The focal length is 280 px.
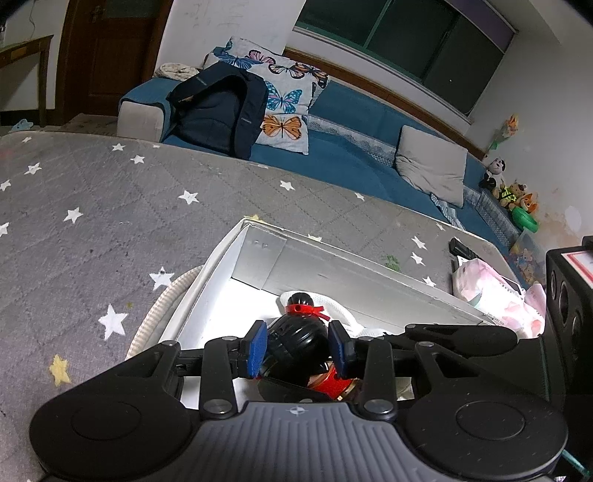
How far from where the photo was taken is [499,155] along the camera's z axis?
1911 millimetres

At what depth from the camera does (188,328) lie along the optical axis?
0.473ft

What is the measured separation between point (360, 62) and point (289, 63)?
0.942 m

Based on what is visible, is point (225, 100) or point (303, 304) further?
point (225, 100)

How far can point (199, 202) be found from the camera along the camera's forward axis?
0.301m

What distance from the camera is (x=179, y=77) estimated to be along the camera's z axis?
970mm

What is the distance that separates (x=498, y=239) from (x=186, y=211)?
85.29 inches

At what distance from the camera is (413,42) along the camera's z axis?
177.3cm

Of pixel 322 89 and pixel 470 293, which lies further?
pixel 322 89

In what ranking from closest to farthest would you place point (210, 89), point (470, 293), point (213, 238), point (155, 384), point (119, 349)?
point (155, 384) → point (119, 349) → point (213, 238) → point (470, 293) → point (210, 89)

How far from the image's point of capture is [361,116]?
1570 mm

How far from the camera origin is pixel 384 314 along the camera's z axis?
0.240 m

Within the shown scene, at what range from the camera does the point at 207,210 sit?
0.972ft

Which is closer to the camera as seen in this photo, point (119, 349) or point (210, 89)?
point (119, 349)

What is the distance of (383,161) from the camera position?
1768mm

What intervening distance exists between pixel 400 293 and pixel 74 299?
27.5 centimetres

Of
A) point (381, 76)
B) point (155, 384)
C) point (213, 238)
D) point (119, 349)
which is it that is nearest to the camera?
point (155, 384)

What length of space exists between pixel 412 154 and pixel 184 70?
149.4cm

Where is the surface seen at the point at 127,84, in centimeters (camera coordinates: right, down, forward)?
(-124.9, -128.2, 141.0)

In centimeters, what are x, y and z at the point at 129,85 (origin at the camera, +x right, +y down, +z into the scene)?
(-123.3, -127.5, 141.7)

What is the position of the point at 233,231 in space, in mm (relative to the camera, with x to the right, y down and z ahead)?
(-45, -20, 188)

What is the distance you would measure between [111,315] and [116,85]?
217.0cm

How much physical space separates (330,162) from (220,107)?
2.102 feet
